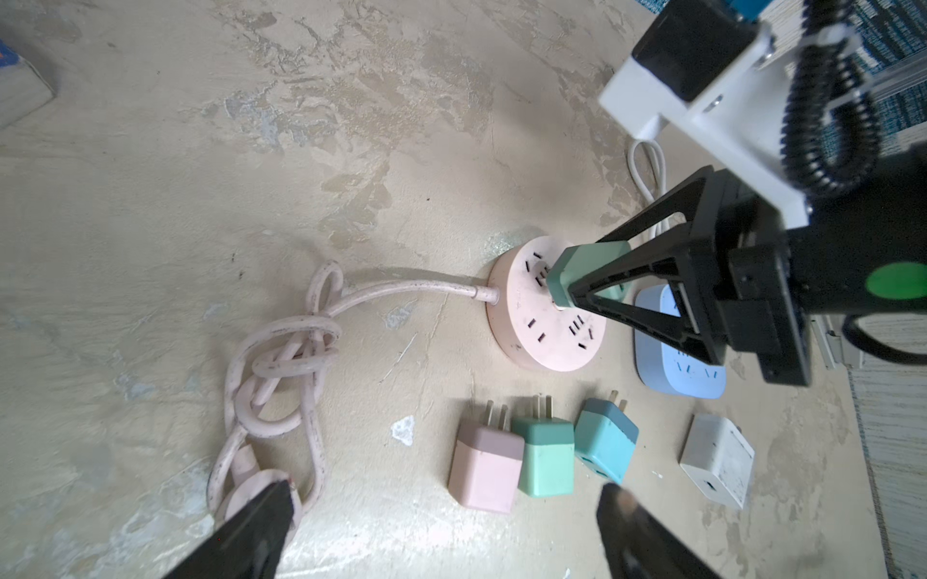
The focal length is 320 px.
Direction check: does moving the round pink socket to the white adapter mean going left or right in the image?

right

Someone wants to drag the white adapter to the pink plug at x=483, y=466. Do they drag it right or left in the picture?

left

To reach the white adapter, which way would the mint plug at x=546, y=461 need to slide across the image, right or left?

right

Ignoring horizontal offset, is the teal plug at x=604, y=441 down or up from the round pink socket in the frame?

down

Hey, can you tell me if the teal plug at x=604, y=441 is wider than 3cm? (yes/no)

yes

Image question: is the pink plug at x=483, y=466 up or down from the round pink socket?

down

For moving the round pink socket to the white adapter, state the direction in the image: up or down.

down

